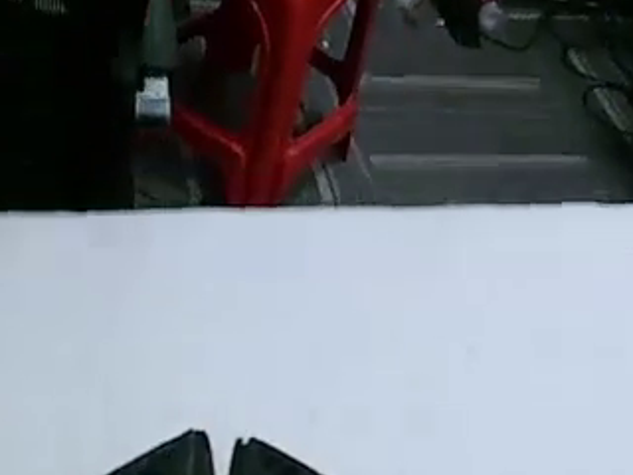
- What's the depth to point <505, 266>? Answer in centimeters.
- Depth: 51.0 centimeters.
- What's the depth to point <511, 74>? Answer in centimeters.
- Depth: 207.6 centimeters.
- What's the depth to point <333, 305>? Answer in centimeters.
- Depth: 45.9 centimeters.
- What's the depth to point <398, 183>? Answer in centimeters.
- Depth: 172.3 centimeters.
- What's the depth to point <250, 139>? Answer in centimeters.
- Depth: 146.1 centimeters.
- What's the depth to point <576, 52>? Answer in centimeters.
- Depth: 219.7 centimeters.
